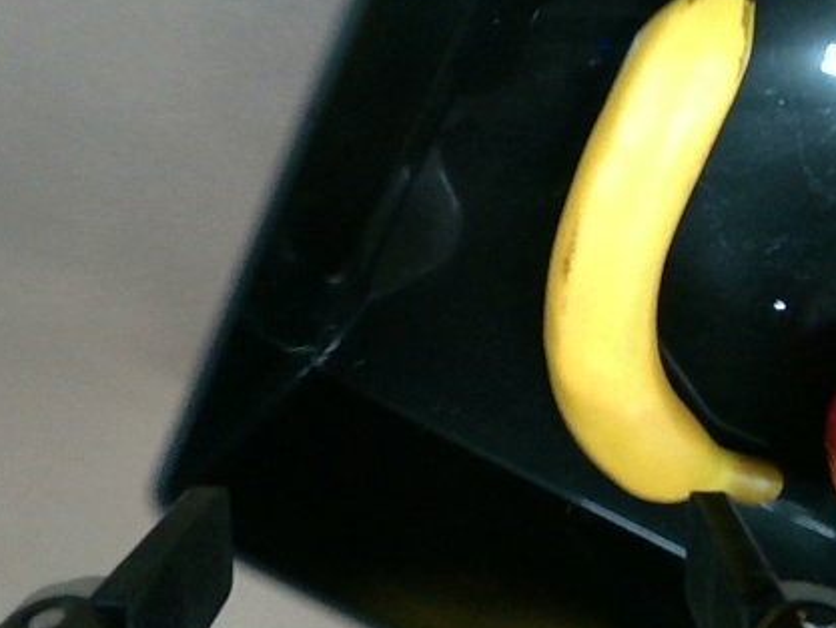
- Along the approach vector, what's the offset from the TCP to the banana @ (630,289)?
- ~90 millimeters.
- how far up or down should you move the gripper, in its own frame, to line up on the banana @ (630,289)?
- 38 millimeters up.
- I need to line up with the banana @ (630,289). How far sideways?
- 50 millimeters right.
